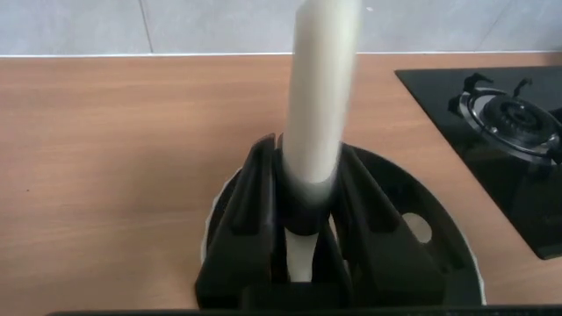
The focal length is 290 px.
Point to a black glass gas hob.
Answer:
[508,150]

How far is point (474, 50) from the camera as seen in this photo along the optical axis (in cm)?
77.0

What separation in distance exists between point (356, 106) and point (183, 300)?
42.7 centimetres

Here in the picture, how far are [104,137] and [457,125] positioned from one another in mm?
607

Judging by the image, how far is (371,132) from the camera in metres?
0.501

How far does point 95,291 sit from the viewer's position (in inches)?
11.20

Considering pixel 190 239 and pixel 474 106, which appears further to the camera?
pixel 474 106

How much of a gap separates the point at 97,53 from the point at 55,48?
0.213 feet

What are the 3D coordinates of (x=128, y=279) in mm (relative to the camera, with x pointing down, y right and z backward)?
(126, -158, -296)

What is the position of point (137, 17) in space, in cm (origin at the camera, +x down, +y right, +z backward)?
(-24.6, -24.8, -49.6)

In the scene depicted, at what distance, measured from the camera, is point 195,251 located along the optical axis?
1.066 ft

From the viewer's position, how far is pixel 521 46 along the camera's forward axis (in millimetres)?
805

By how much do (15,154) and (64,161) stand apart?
0.060m

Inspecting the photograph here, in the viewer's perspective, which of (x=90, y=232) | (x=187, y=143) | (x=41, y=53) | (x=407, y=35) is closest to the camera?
(x=90, y=232)

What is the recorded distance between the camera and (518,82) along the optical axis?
27.57 inches

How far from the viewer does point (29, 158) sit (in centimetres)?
36.5

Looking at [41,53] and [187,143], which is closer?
[187,143]

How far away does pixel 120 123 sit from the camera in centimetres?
42.4
